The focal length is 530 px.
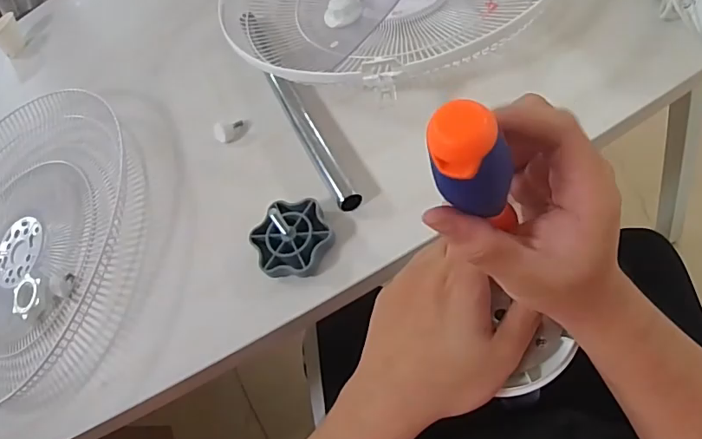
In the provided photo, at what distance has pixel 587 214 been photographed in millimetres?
229

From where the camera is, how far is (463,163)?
19.2 cm

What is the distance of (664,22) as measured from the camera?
19.66 inches

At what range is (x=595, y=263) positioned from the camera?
24.2 cm

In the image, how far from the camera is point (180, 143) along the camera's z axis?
608 mm

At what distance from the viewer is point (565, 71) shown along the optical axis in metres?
0.51

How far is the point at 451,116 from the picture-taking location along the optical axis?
192mm

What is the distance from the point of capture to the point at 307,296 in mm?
454
